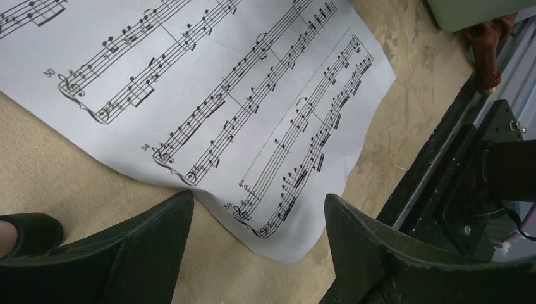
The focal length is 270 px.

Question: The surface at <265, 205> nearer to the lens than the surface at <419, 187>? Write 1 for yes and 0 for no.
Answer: 1

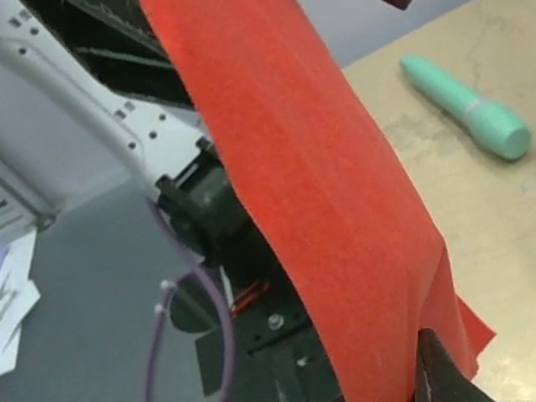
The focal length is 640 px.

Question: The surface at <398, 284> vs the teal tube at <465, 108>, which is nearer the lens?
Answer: surface at <398, 284>

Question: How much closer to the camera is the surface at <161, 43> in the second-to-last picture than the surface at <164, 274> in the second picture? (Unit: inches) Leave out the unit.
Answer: 22.9

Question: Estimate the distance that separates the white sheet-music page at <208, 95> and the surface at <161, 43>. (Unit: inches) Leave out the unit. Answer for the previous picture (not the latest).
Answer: 1.5

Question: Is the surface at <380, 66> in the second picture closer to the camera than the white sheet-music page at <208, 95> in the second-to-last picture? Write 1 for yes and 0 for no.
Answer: 0

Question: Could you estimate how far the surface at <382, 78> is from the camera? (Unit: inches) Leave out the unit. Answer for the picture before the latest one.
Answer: 9.4

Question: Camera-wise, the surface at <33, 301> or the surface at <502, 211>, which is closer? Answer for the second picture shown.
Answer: surface at <502, 211>

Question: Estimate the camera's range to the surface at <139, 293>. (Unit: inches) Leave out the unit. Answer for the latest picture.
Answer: 28.9

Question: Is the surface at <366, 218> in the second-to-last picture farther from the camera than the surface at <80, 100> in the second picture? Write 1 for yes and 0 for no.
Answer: 0

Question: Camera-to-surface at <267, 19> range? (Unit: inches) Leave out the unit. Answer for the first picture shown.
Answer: 7.3

